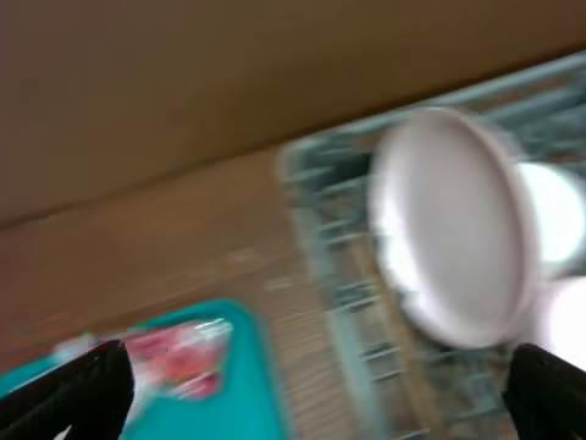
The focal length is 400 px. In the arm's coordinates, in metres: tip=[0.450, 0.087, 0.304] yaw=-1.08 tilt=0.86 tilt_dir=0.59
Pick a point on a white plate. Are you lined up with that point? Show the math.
White plate: pixel (457, 226)
Going straight down, the gripper lands at: (355, 390)
Offset right in the picture ≈ 0.086 m
Offset up in the picture ≈ 0.117 m
Picture right, in the arm's axes = (cos(yaw), sin(yaw)) = (cos(-1.08), sin(-1.08)) = (0.471, -0.882)
Picture up, in the arm's axes = (-sin(yaw), cos(yaw)) = (0.882, 0.471)
Move = offset right × picture right + offset up × picture up = 0.086 × (0.471, -0.882) + 0.117 × (0.882, 0.471) = (0.144, -0.021) m
New position = tip + move = (0.450, 0.087) + (0.144, -0.021) = (0.594, 0.066) m
Distance to move = √(0.144² + (-0.021)²) = 0.146 m
Lined up (within 0.02 m)? 0.146 ≥ 0.02, so no
